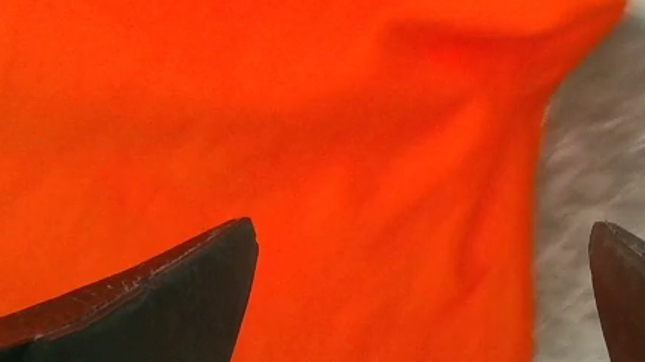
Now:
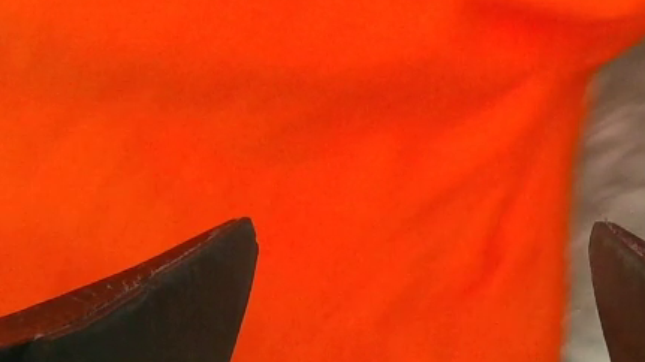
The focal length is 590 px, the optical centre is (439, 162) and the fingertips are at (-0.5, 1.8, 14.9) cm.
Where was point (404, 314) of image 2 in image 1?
[381, 338]
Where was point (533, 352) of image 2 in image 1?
out of view
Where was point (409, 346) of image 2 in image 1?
out of view
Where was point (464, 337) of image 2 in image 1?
[439, 356]
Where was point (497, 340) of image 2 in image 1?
[471, 357]
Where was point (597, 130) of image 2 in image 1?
[554, 151]
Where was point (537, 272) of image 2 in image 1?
[505, 288]
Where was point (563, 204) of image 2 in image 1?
[526, 221]
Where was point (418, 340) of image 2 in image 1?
[393, 359]
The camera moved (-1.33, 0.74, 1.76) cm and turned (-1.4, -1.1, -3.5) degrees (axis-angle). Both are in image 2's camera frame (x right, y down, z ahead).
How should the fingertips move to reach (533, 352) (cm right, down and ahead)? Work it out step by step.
Same point in image 1: out of view, so can't triangulate
Depth ≈ 29.5 cm
Right of the camera = (x - centre x) × depth / focal length = (533 - 439) × 29.5 / 590 = 4.7 cm
Down from the camera = (y - centre y) × depth / focal length = (352 - 162) × 29.5 / 590 = 9.5 cm
From the fingertips = (right, down, depth) - fingertips = (4.7, 9.5, 29.5) - (-0.5, 1.8, 14.9) = (5.2, 7.7, 14.6) cm
Between the fingers? no
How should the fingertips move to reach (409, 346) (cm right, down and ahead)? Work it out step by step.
Same point in image 1: out of view, so can't triangulate
Depth ≈ 29.3 cm
Right of the camera = (x - centre x) × depth / focal length = (409 - 439) × 29.3 / 590 = -1.5 cm
Down from the camera = (y - centre y) × depth / focal length = (346 - 162) × 29.3 / 590 = 9.1 cm
From the fingertips = (right, down, depth) - fingertips = (-1.5, 9.1, 29.3) - (-0.5, 1.8, 14.9) = (-1.0, 7.3, 14.4) cm
Between the fingers? no
